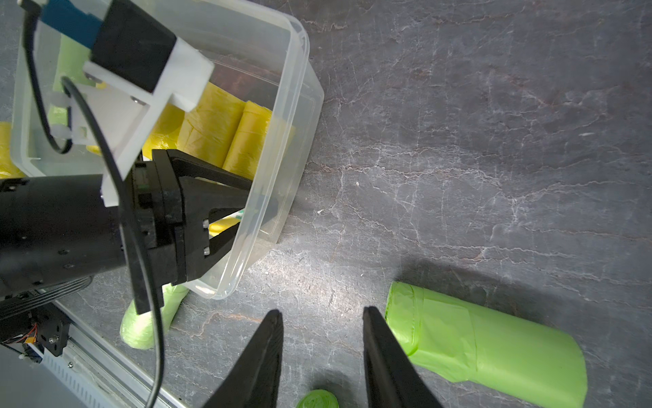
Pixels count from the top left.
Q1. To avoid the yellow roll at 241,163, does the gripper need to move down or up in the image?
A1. down

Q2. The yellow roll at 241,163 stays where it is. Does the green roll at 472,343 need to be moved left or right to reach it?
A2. left

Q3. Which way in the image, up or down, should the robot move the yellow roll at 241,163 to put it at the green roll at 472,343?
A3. down

